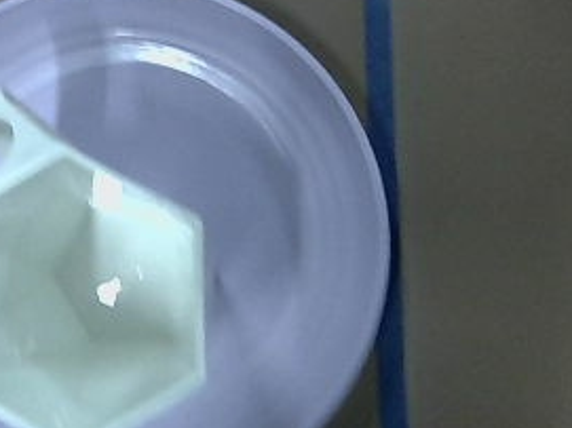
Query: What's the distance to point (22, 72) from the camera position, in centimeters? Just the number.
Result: 36.9
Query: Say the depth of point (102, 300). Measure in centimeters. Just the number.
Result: 37.4
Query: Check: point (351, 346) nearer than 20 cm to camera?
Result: No
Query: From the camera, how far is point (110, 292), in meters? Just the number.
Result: 0.374
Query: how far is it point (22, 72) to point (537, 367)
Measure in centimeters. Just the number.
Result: 22.4
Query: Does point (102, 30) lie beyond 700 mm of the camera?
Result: No
